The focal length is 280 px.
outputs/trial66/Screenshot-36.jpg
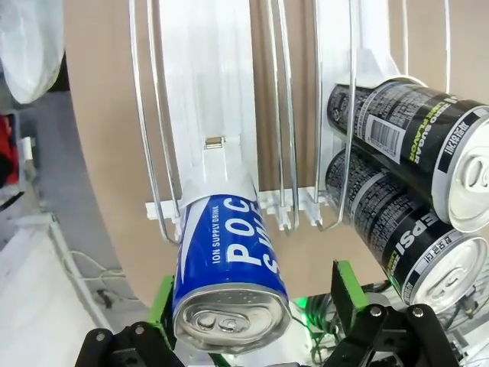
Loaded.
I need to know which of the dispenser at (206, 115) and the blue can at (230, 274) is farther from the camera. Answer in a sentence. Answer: Of the pair the dispenser at (206, 115) and the blue can at (230, 274), the one farther out is the dispenser.
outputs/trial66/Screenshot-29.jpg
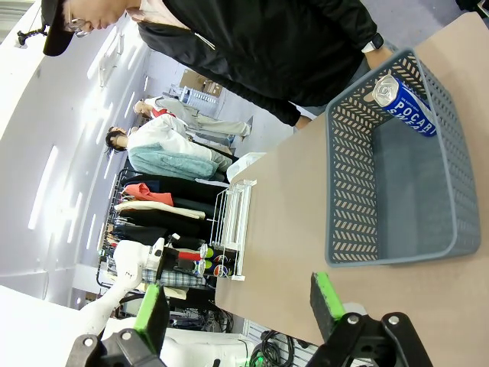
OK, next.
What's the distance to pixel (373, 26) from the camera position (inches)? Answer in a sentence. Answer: In this image, the depth of pixel (373, 26) is roughly 20.7 inches.
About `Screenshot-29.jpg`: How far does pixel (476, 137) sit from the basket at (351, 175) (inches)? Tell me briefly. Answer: The basket at (351, 175) and pixel (476, 137) are 9.6 inches apart.
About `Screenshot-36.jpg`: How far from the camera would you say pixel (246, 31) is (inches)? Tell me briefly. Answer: The range from the camera to pixel (246, 31) is 7.0 inches.
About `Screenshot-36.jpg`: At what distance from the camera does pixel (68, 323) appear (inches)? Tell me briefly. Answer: The z-distance from the camera to pixel (68, 323) is 48.0 inches.
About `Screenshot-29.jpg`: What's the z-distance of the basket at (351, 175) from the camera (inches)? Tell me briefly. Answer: The basket at (351, 175) is at a depth of 19.4 inches.
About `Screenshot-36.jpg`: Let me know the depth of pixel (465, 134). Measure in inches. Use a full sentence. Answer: The distance between the camera and pixel (465, 134) comes out to 3.1 inches.
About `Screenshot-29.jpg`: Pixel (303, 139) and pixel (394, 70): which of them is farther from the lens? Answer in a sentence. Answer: Of pixel (303, 139) and pixel (394, 70), the one with the larger depth is pixel (303, 139).
